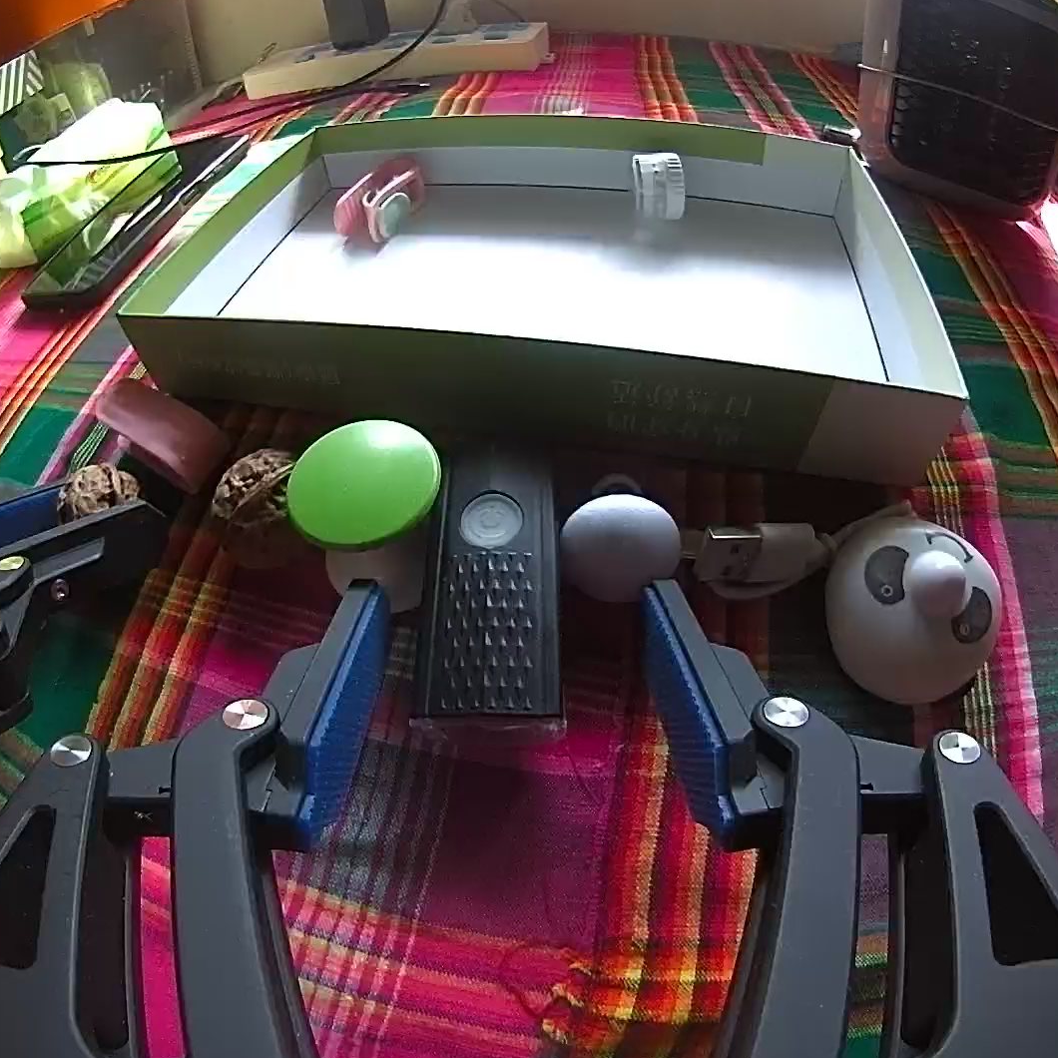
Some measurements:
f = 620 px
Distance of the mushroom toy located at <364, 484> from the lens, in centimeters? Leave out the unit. 12.2
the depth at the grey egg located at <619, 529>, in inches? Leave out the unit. 4.6
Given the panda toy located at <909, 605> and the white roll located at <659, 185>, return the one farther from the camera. white roll
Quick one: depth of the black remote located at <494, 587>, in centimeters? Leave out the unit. 11.4
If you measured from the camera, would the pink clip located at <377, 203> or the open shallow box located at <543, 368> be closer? open shallow box
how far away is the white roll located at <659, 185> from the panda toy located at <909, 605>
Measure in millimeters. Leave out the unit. 168
